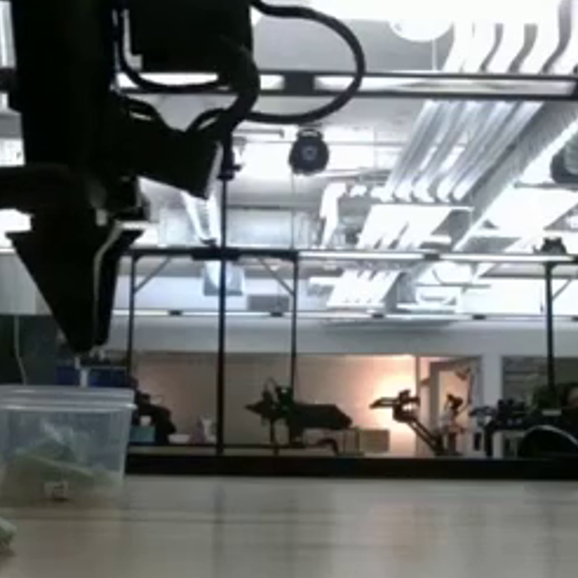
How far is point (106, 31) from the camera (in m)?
0.42
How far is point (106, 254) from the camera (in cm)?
48.1
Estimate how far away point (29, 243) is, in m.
0.41
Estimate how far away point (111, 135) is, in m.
0.42
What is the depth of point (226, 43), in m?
0.43
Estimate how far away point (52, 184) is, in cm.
35.8
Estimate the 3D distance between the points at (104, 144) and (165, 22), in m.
0.07
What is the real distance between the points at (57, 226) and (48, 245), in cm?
2.3
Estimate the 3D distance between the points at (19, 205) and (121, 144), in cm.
8.2
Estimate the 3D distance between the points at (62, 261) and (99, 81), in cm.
10.1
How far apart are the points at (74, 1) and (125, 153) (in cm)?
8.3
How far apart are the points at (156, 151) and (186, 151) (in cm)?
1.7
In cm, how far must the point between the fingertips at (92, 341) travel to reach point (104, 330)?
2.1
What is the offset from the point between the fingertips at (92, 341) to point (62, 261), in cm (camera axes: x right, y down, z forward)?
-0.8, -4.3, -4.1
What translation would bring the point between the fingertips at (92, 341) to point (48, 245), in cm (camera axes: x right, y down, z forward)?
-1.4, -5.1, -4.6
